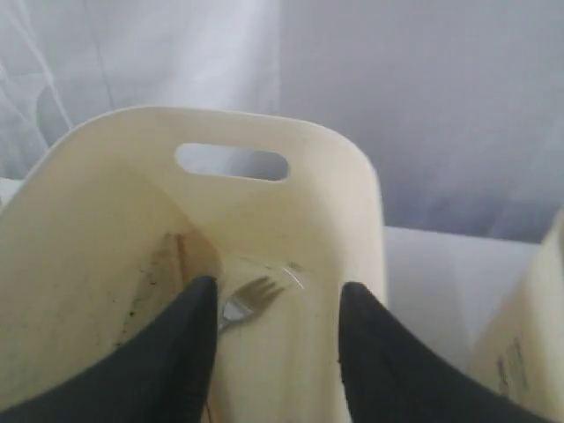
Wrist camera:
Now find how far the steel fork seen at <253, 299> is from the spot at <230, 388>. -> Close to 7 centimeters.
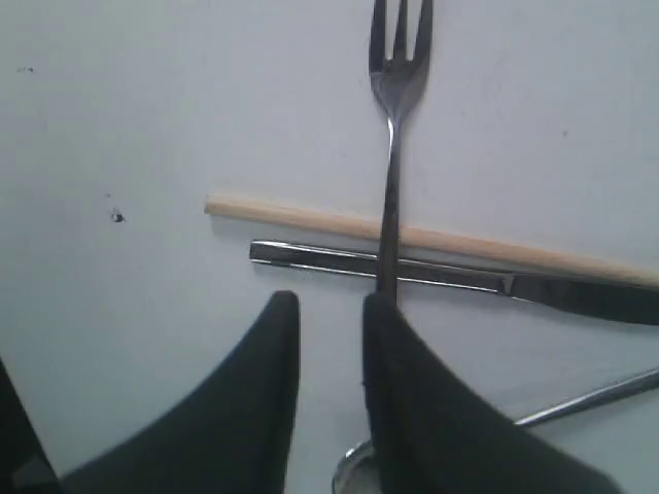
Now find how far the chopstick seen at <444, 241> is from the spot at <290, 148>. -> Close to 8 centimeters.
